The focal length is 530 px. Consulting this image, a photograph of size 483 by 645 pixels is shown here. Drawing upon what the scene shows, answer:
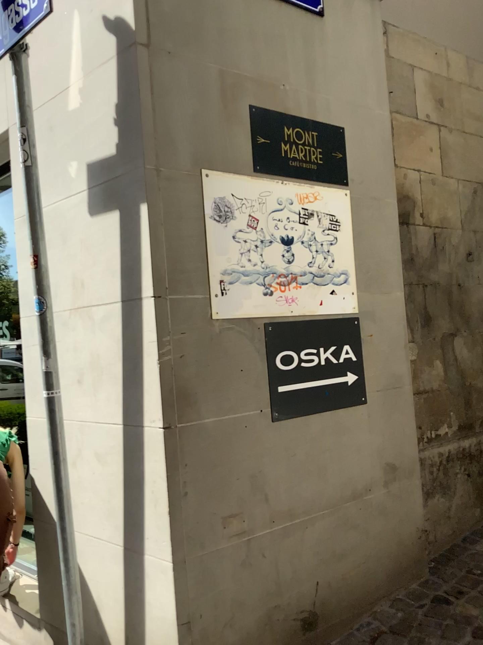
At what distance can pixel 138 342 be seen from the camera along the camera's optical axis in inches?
76.7

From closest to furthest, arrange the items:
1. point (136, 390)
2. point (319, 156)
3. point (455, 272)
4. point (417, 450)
point (136, 390) < point (319, 156) < point (417, 450) < point (455, 272)

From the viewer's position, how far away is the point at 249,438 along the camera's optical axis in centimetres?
207

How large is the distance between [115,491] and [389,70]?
100 inches

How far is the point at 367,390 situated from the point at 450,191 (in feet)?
4.70

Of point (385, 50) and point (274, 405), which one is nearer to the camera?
point (274, 405)

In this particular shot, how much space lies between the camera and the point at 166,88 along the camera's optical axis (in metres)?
1.96

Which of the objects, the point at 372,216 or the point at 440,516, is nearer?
the point at 372,216

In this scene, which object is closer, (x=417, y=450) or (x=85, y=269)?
(x=85, y=269)

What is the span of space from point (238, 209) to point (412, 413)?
137 centimetres

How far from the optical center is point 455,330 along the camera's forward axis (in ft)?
9.99

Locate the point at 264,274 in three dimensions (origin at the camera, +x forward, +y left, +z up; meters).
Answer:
(2.16, -0.09, 0.19)

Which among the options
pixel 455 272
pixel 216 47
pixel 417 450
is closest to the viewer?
pixel 216 47

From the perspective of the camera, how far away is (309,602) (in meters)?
2.19

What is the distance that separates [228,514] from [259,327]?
716 millimetres

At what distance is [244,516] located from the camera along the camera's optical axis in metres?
2.03

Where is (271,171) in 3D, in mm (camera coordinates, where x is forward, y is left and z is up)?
(2229, -122, 622)

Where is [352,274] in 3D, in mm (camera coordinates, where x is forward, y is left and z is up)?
(2467, -506, 212)

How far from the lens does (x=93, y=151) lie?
2100 millimetres

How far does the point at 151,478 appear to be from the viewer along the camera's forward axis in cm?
189

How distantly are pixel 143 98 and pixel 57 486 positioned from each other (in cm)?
158

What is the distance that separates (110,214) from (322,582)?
172cm

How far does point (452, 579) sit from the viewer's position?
2.51 meters
